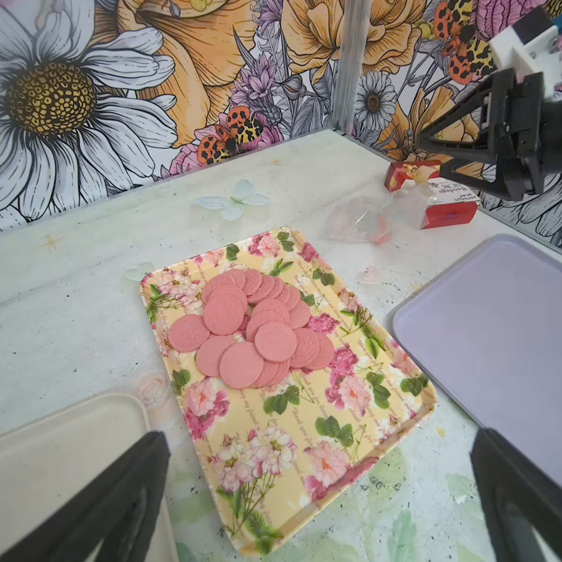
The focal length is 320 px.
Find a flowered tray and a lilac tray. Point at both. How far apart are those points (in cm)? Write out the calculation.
Flowered tray: at (288, 441), depth ≈ 28.0 cm
Lilac tray: at (528, 344), depth ≈ 38.1 cm
Gap in the image plane ≈ 28.5 cm
Depth gap = 38.1 - 28.0 = 10.1 cm
Distance = √(gap in the image plane² + depth gap²) = √(28.5² + 10.1²) = 30.2 cm
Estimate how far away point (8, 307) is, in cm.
34.5
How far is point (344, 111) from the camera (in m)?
0.81
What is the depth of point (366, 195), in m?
0.58
